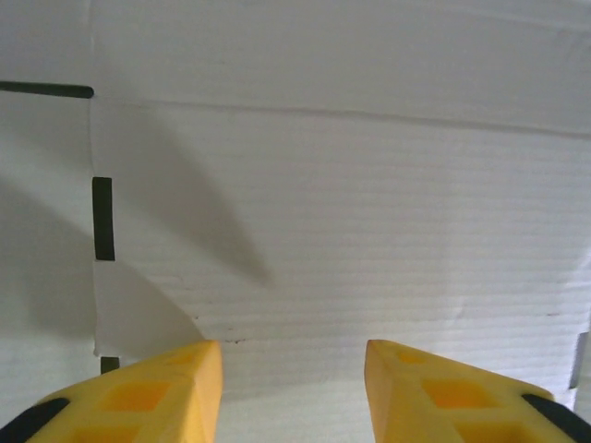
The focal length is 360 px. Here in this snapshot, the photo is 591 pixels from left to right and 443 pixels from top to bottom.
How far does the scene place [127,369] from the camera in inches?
2.89

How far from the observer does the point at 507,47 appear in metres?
0.114

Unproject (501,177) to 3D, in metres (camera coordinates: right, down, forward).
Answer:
(0.071, -0.015, 0.120)

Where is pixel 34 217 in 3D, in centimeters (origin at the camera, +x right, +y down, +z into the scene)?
(-6.5, -0.1, 9.1)

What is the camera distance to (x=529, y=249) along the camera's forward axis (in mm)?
127

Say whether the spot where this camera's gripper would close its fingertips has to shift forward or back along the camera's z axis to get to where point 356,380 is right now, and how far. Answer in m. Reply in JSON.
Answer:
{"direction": "forward", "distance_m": 0.026}

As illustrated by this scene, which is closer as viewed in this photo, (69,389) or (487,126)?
(69,389)

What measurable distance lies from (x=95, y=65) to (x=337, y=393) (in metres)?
0.118

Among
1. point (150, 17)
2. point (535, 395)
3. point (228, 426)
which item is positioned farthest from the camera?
point (228, 426)

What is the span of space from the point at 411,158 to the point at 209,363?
82 mm

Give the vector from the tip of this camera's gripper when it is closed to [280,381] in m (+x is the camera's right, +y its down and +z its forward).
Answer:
(-0.004, 0.014, 0.020)

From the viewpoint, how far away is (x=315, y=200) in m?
0.107

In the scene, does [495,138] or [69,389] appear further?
[495,138]

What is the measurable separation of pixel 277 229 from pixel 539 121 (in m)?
0.095

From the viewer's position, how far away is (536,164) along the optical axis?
12.2cm

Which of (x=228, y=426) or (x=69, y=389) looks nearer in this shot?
(x=69, y=389)

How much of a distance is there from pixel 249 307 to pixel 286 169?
4.2 centimetres

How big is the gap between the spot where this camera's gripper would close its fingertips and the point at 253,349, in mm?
21

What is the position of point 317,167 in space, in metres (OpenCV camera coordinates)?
(0.008, -0.016, 0.106)

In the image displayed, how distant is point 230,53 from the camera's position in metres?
0.096

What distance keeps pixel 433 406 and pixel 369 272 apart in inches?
2.21

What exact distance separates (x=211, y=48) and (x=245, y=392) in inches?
3.92

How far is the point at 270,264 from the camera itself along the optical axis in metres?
0.107

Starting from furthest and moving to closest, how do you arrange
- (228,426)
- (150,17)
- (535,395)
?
1. (228,426)
2. (150,17)
3. (535,395)

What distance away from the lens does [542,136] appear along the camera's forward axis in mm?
121

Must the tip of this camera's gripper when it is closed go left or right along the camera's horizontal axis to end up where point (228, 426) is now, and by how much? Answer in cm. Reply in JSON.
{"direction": "left", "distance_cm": 2.0}

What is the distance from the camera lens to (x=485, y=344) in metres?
0.129
